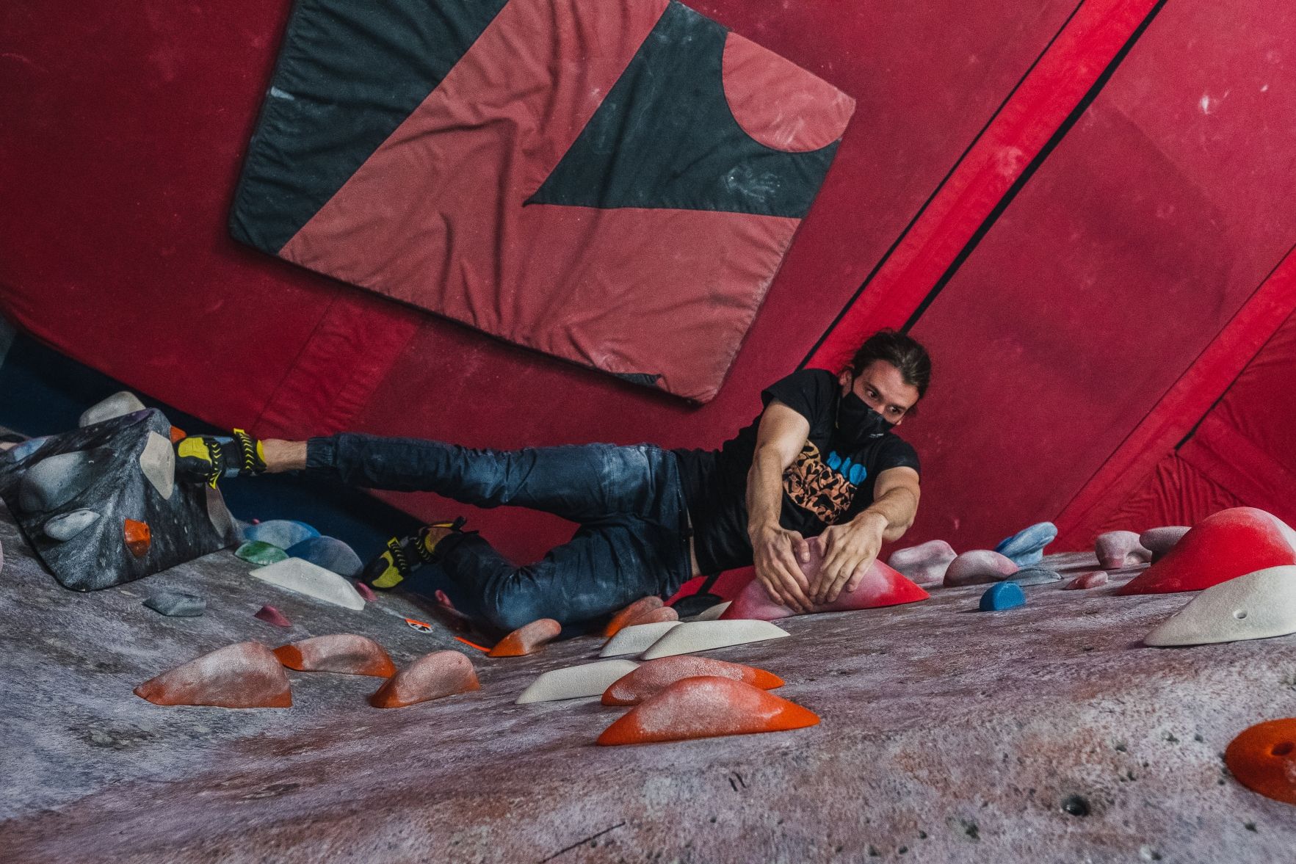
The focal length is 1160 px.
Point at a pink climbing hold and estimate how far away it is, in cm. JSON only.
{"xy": [852, 600], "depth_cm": 211.5}
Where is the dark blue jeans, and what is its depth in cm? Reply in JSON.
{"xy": [550, 484], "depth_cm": 255.0}
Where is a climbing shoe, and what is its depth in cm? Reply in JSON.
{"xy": [408, 555], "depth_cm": 262.4}
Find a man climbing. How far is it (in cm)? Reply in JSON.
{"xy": [648, 496], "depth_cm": 266.3}
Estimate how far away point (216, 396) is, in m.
2.722
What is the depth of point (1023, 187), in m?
2.964
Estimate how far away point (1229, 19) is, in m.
2.856
